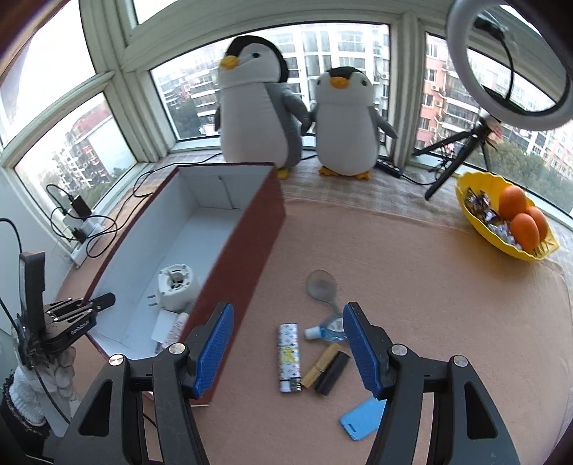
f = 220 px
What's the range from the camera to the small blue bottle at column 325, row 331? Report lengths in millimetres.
It's roughly 233 millimetres from the lens.
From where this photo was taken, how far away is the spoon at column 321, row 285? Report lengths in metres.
Close to 0.27 metres.
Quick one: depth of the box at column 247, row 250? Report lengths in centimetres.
Depth: 25 centimetres.
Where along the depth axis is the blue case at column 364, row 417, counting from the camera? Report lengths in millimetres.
175 millimetres.
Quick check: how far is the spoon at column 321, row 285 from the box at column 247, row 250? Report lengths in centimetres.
Straight line: 10 centimetres.
